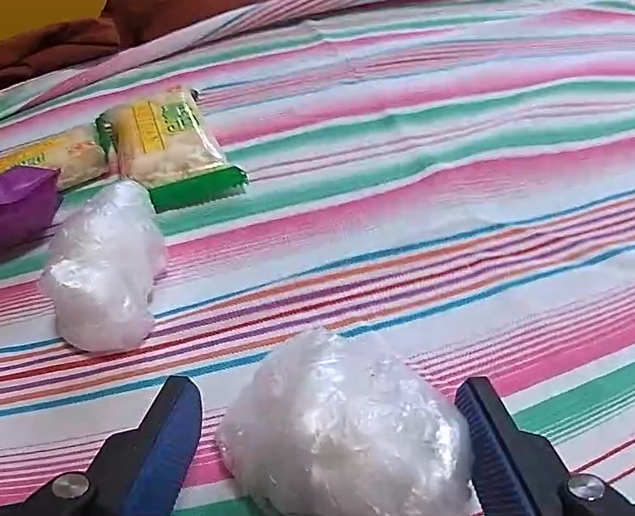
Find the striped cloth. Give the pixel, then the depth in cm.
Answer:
[587,199], 20.6 cm

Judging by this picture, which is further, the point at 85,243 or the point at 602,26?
the point at 602,26

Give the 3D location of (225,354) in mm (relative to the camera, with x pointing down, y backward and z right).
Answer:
(32, -166, -31)

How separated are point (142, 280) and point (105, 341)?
0.03 meters

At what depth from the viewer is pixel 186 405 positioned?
0.362ft

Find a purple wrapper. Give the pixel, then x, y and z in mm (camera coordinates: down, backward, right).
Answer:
(5, 213), at (-19, -192, -136)

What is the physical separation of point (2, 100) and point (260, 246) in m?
0.28

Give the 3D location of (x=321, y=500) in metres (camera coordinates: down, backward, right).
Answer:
(0.051, -0.099, 0.001)

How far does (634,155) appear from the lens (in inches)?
8.96

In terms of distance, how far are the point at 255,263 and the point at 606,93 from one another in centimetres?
24.7

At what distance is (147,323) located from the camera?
0.17 m

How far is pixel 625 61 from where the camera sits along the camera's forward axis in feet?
1.01

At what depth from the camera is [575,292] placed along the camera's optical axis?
0.559ft

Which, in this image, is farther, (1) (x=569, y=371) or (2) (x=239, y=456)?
(1) (x=569, y=371)

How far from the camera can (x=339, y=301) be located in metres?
0.18

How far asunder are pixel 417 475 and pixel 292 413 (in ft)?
0.10

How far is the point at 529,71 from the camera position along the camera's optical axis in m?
0.30

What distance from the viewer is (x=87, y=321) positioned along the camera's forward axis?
0.16m

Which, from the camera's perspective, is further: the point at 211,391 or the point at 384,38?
the point at 384,38
